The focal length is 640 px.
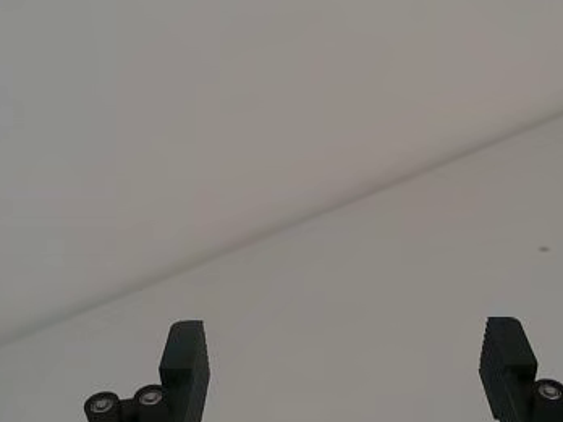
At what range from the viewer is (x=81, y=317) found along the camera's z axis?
0.482m

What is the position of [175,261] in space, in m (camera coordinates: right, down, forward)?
(-0.082, 0.040, 0.503)

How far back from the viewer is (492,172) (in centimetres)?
53.2

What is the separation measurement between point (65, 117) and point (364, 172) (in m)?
0.247

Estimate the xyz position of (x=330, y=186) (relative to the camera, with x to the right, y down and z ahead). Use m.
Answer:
(0.042, -0.020, 0.541)

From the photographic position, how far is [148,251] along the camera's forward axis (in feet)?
1.605

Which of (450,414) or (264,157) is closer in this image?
(450,414)

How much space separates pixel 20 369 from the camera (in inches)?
17.32

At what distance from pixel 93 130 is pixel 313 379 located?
0.224m

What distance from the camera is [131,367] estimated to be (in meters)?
0.417

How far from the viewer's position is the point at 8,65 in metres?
0.400

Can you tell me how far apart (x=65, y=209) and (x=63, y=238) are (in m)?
0.022

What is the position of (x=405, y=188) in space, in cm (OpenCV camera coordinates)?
(10.4, -1.9, 53.4)

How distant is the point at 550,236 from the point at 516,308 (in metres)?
0.086

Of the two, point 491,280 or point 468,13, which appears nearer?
point 491,280

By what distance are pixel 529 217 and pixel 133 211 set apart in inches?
11.28

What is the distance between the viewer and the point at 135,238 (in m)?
0.480

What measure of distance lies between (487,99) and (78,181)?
0.364 metres

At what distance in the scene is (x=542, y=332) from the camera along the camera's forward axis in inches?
13.35

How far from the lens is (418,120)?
55.6cm
